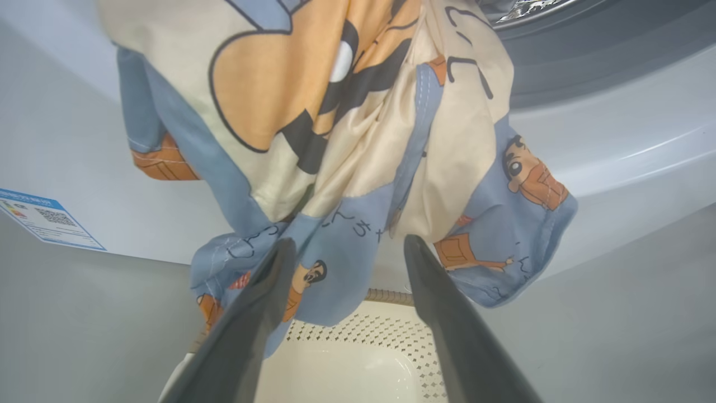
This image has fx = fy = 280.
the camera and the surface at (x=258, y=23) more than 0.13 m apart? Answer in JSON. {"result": false}
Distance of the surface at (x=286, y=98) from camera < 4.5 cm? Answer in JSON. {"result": false}
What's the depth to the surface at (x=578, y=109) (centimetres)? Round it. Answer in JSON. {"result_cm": 16}
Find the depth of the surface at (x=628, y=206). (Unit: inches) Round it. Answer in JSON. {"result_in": 8}
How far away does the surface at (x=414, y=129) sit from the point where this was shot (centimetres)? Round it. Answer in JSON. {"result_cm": 12}
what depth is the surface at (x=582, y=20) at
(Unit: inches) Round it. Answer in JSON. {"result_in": 6}
